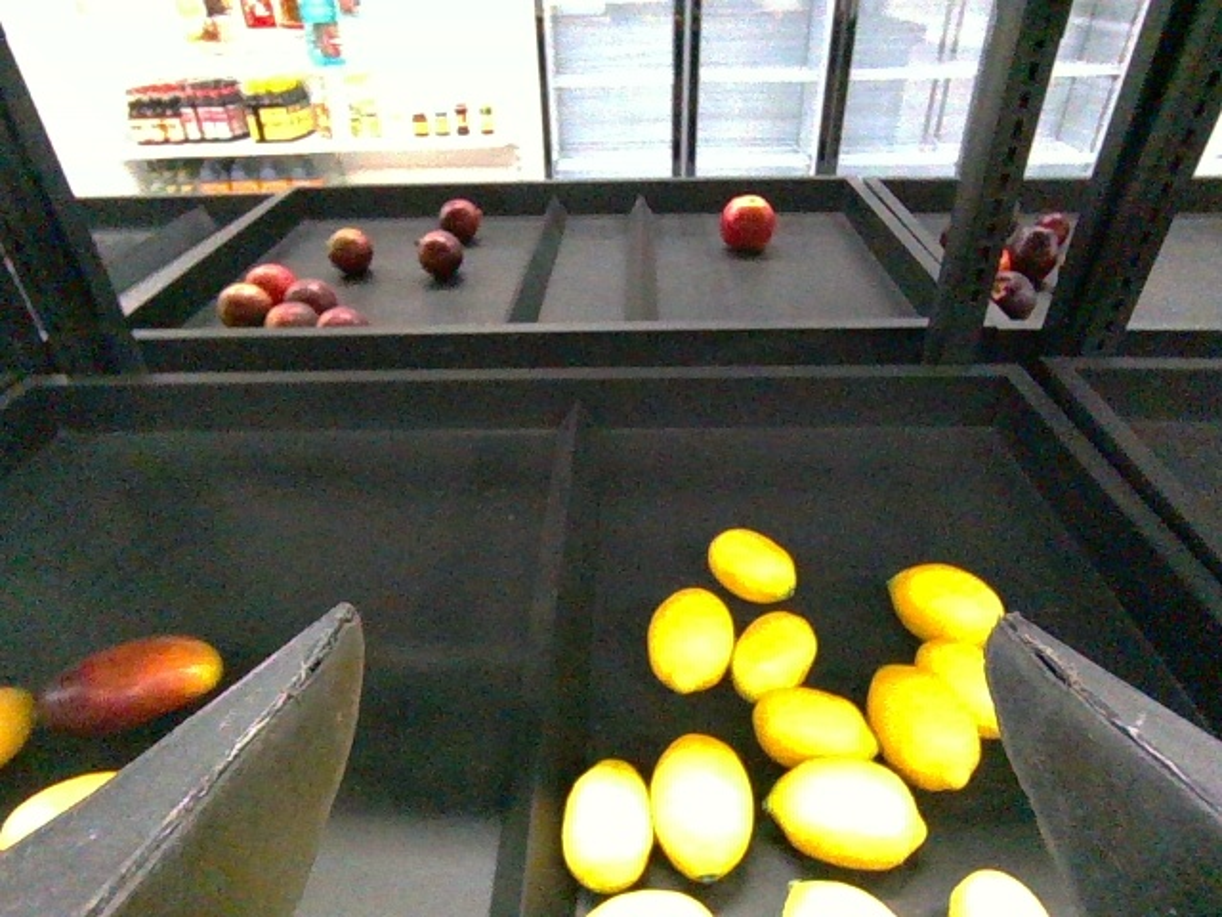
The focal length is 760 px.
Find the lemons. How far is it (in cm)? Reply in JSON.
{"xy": [701, 805], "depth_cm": 47.3}
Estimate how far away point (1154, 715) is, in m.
0.08
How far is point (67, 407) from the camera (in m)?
0.93
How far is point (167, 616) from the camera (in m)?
0.68
